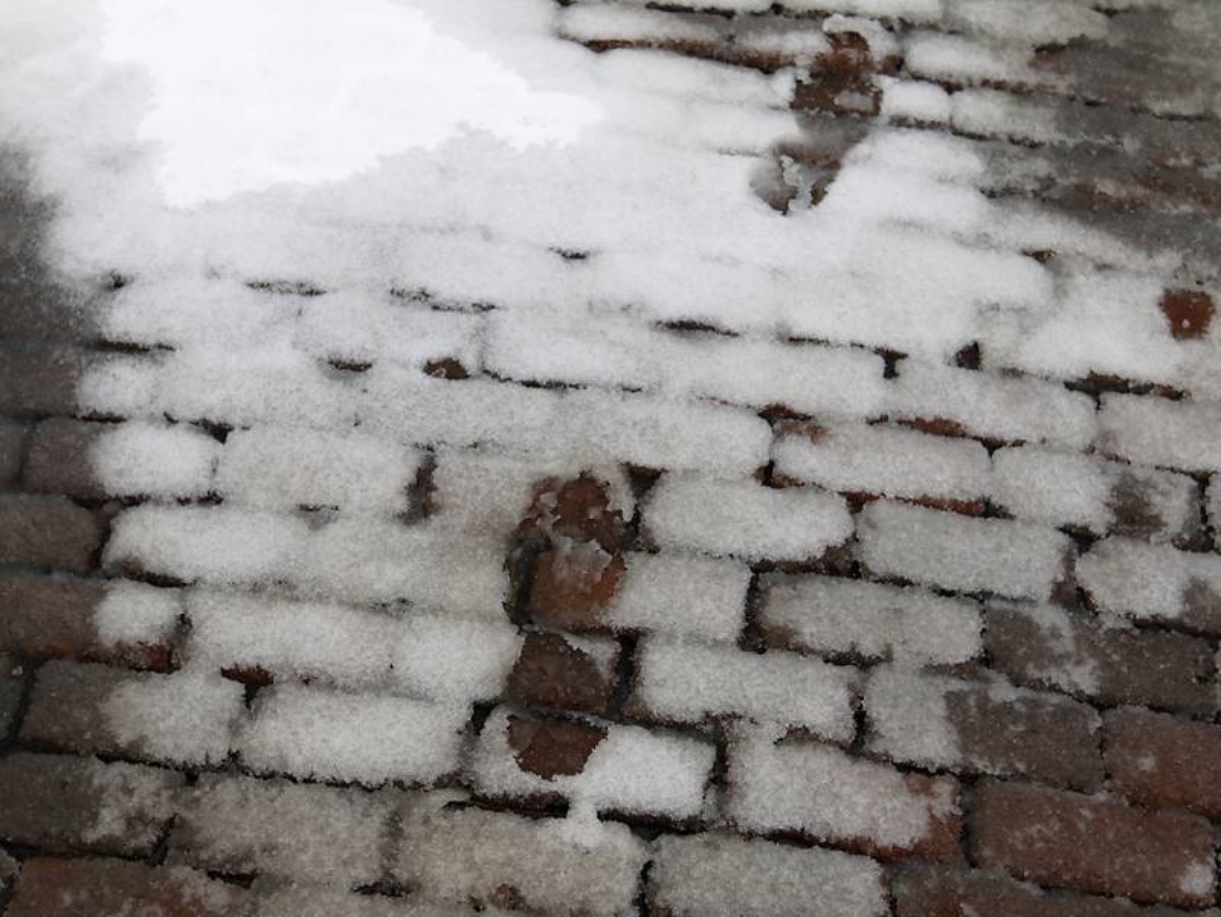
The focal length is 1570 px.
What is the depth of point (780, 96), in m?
1.557
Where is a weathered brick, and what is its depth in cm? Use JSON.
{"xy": [983, 728], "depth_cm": 131.8}
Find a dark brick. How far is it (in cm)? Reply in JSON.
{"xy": [1096, 846], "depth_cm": 128.5}
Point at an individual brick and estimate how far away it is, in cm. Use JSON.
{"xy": [522, 864], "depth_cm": 128.2}
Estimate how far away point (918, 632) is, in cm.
134.7
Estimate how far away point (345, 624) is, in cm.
134.9
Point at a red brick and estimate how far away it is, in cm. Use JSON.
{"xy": [63, 460], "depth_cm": 140.4}
